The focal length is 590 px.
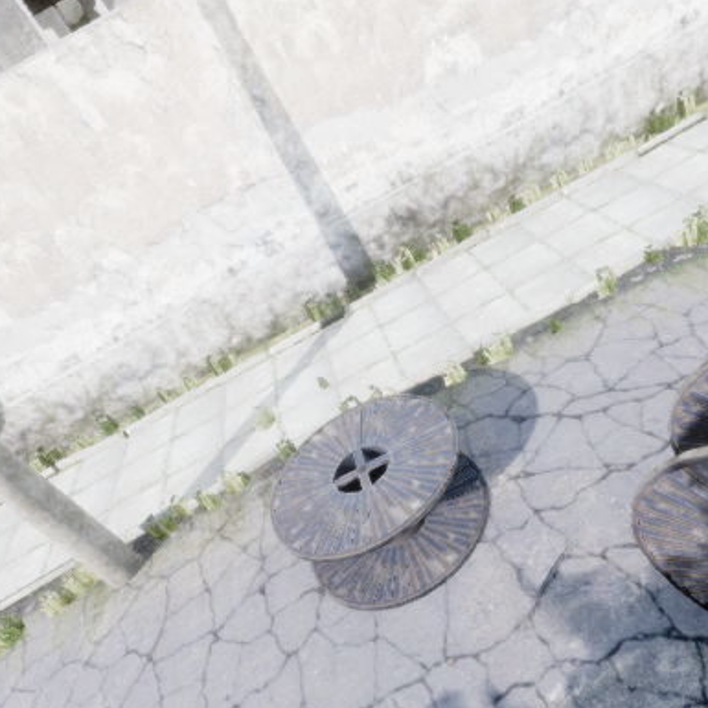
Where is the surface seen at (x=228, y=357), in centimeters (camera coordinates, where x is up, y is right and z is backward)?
(-12, -228, -1142)

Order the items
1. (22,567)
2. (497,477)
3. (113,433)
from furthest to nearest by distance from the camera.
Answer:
(113,433) → (22,567) → (497,477)

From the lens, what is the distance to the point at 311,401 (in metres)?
8.96

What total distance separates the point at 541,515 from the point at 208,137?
777 centimetres

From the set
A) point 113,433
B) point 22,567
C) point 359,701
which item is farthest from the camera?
point 113,433

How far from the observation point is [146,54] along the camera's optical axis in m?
9.23

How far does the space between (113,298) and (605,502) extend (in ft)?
29.0

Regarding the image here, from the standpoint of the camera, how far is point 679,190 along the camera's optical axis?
8.73 metres

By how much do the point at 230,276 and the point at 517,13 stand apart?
255 inches

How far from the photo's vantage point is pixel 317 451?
6.43 m

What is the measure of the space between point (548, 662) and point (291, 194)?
835 cm

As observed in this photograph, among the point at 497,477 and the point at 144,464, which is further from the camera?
the point at 144,464

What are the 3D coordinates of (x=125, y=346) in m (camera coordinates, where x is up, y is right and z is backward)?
(0.08, -4.05, -11.20)

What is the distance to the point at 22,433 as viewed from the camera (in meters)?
11.7

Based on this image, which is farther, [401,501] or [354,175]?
[354,175]

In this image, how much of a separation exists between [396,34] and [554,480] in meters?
7.49

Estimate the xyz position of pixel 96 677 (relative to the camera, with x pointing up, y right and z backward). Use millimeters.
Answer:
(-3622, -2824, -6669)

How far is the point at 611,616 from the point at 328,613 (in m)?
2.74

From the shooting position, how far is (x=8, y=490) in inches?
270

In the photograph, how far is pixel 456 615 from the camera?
502 cm

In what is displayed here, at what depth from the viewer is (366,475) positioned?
5.76 m

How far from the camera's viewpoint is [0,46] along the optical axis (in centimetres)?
1151

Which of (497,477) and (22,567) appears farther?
(22,567)
